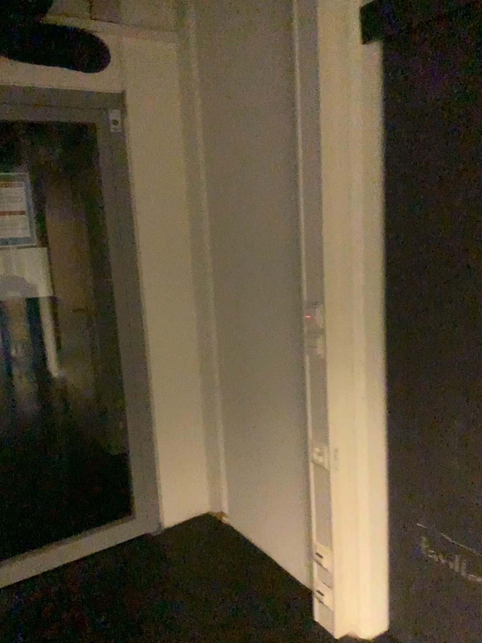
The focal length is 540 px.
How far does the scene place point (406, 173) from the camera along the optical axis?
62.7 inches

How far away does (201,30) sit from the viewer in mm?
2303

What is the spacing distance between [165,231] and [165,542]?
4.89 feet

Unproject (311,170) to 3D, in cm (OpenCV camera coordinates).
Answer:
(23, -47, 176)

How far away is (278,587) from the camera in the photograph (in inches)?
87.6

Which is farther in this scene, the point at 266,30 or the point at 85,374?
the point at 85,374

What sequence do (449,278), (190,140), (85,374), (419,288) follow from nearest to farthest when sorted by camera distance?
(449,278), (419,288), (190,140), (85,374)

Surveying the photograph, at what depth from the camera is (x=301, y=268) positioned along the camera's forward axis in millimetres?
1874

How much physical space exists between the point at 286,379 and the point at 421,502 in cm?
68

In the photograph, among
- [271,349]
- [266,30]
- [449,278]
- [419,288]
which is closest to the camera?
[449,278]

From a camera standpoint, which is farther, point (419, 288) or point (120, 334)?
point (120, 334)

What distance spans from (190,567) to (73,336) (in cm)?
224

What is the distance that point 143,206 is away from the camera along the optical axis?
2.44 meters

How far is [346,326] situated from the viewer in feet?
5.70

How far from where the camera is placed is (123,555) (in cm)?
249

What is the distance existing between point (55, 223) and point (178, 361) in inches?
76.8

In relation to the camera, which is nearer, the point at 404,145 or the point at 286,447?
the point at 404,145

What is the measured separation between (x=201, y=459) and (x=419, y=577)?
127 cm

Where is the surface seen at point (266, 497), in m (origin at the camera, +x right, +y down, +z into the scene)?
(0.12, 0.83, 2.43)

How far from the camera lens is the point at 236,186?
228 centimetres

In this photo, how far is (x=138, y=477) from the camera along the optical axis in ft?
8.61

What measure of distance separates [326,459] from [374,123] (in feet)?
3.63

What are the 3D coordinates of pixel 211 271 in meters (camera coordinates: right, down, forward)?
(-0.14, -0.20, 2.53)
